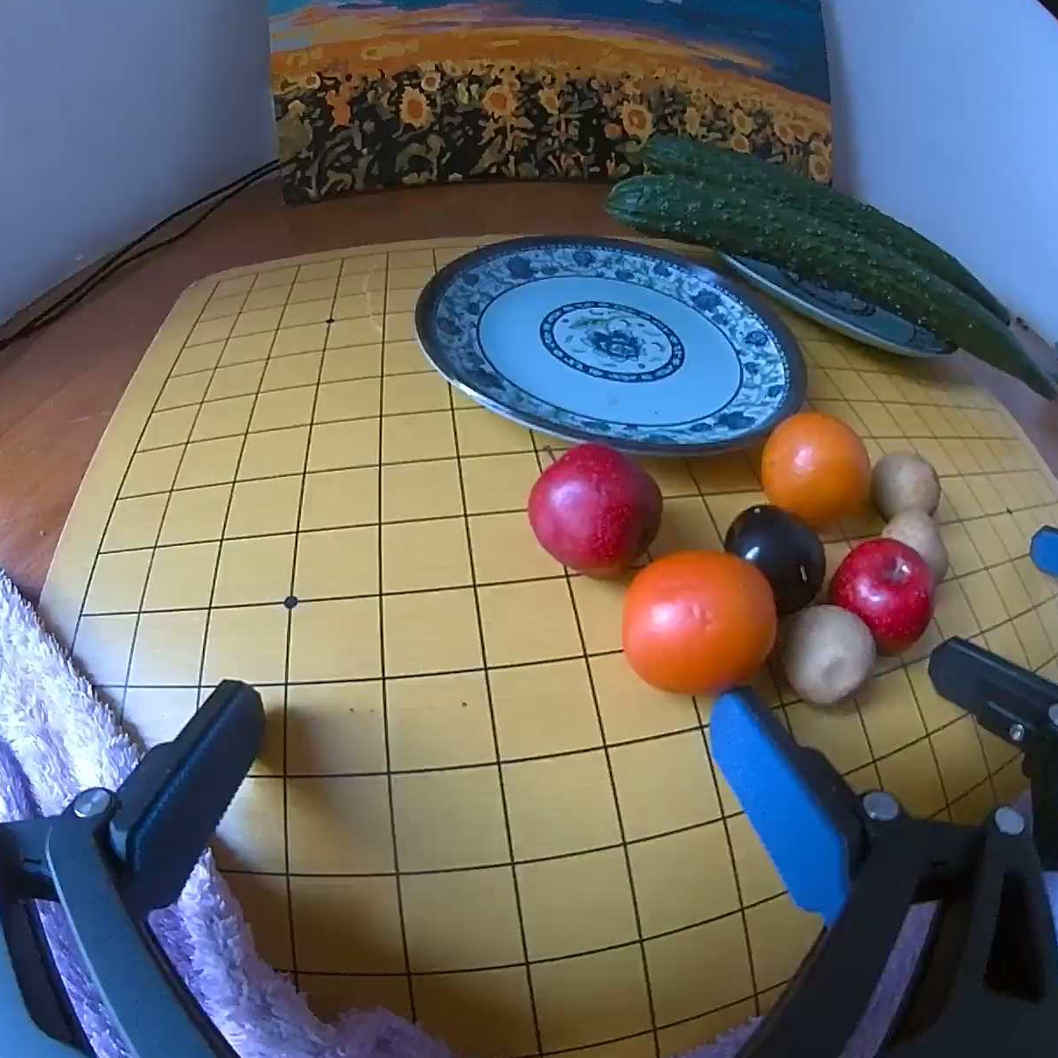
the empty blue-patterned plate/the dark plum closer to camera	dark plum
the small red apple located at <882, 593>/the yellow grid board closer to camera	small red apple
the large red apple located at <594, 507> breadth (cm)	3.0
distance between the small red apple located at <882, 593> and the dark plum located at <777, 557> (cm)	3.1
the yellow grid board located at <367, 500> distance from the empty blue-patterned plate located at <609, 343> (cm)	11.1
